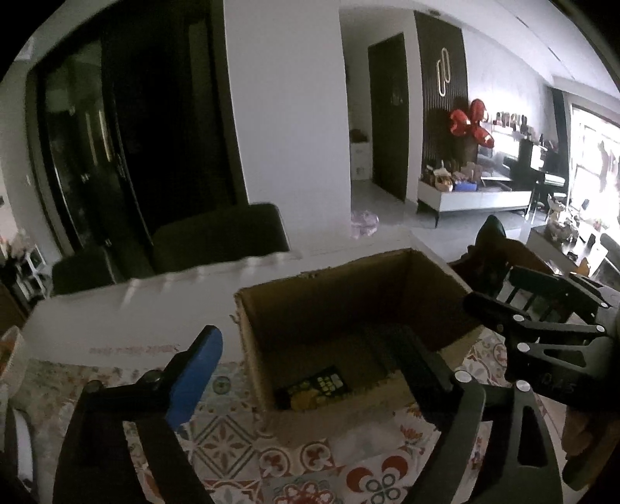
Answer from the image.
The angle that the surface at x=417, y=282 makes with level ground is 87 degrees.
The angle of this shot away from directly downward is 57 degrees.
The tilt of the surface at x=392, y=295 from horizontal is 90 degrees.
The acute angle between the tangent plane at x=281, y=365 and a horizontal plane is 8 degrees.
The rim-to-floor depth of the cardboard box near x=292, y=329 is 136 millimetres.
